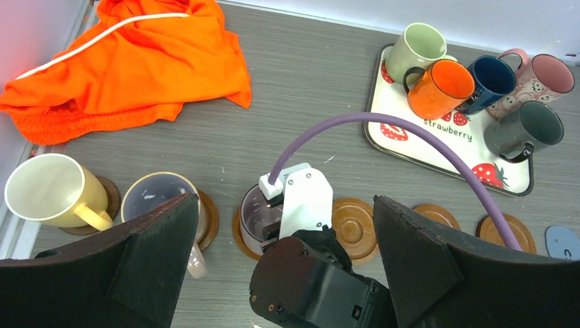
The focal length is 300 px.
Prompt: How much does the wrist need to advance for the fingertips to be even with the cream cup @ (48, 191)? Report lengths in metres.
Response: The cream cup @ (48, 191): 0.137m.

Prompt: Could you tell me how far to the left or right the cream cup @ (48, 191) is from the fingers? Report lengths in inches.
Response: It's 12.3in left.

